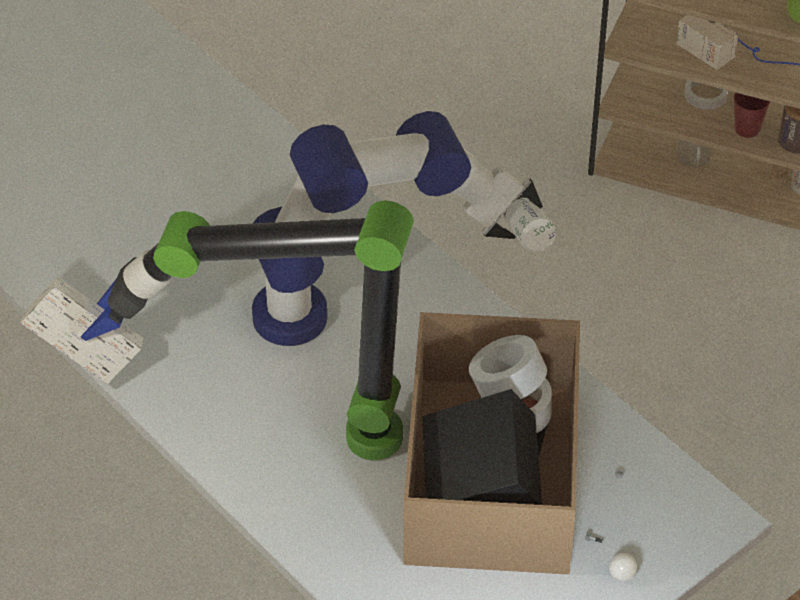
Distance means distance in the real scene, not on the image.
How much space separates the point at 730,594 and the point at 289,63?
6.022 feet

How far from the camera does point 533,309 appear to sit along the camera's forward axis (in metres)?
5.042

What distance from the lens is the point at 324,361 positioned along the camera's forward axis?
3808mm

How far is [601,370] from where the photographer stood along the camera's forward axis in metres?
4.924

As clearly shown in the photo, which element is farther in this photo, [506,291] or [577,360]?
[506,291]

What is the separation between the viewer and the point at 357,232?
3315 millimetres

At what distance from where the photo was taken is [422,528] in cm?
345.5

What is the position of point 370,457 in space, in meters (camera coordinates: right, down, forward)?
(-0.048, 0.256, 3.658)

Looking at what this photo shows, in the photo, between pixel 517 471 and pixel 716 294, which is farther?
pixel 716 294

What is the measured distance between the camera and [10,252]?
156.50 inches

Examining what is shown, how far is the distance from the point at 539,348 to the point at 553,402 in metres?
0.108

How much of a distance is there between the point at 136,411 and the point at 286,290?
0.320 m

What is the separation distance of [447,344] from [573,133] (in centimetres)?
180.9

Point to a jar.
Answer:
[530,225]

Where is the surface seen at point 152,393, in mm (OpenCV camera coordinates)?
(-414, 156, 3762)

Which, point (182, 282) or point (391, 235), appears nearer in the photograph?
point (391, 235)

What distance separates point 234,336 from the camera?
3.845m

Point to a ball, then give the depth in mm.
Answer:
[623,566], 3482 mm

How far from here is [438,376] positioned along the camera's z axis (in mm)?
3765
